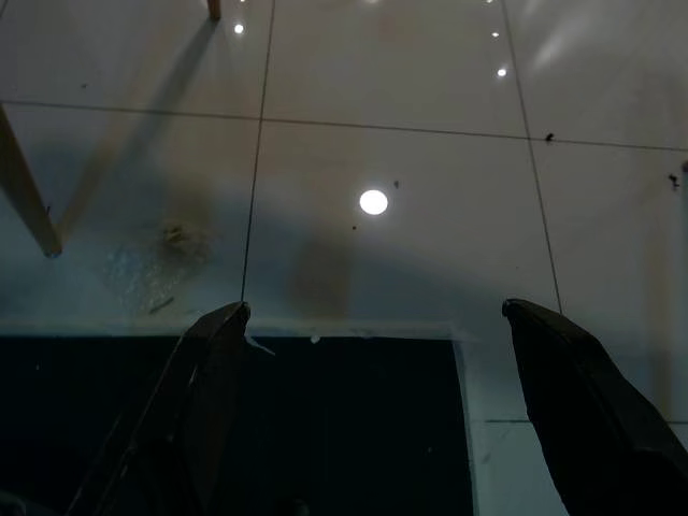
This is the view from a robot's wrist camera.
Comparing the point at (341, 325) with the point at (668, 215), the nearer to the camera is the point at (341, 325).
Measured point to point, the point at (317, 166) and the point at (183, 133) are 11 inches apart.
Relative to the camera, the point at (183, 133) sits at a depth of 34 inches.
